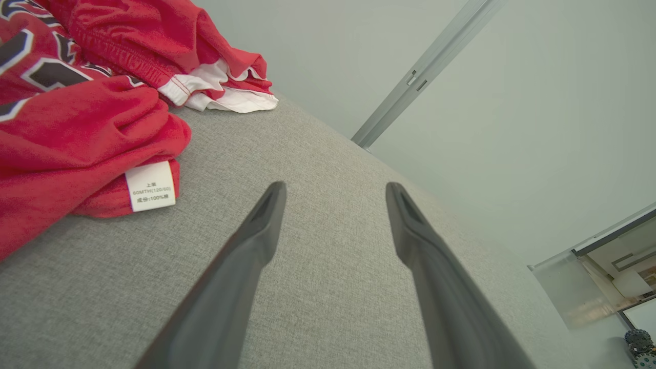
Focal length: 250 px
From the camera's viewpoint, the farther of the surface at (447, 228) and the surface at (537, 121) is the surface at (537, 121).
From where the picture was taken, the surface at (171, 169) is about 16.7 centimeters away.
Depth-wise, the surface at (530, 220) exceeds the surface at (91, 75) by 75.6 centimeters.
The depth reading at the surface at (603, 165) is 74.1 centimeters.
